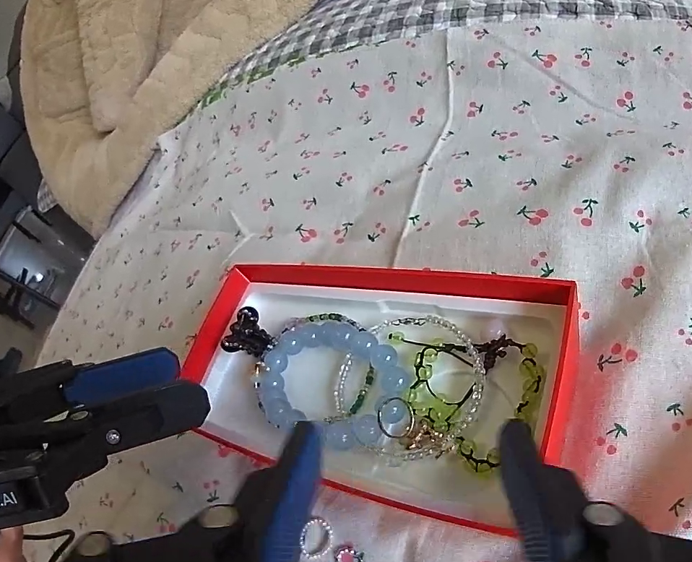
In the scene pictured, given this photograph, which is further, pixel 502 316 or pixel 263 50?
pixel 263 50

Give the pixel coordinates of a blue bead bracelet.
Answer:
[292,352]

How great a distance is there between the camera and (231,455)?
242mm

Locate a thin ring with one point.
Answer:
(393, 415)

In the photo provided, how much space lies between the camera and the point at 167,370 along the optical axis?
20.1 cm

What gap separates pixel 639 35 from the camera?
0.232 metres

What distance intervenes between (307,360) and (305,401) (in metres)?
0.020

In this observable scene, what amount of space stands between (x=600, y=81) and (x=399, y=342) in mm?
235

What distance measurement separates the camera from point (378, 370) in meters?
0.181

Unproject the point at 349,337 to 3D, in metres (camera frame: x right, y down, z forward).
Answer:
(0.001, 0.025, 0.193)

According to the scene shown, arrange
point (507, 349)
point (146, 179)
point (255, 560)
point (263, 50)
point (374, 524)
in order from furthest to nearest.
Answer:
point (146, 179) > point (263, 50) > point (374, 524) > point (507, 349) > point (255, 560)

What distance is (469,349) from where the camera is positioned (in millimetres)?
166

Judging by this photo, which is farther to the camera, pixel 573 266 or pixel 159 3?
pixel 159 3

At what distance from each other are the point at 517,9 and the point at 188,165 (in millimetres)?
389

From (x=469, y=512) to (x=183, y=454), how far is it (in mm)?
184

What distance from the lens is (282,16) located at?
50.6cm

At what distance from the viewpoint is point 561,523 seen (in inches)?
2.54

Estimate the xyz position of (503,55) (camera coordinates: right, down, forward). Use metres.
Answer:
(0.111, -0.171, 0.287)

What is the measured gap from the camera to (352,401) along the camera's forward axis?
0.608ft

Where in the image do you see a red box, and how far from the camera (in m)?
[409, 279], 0.187 m
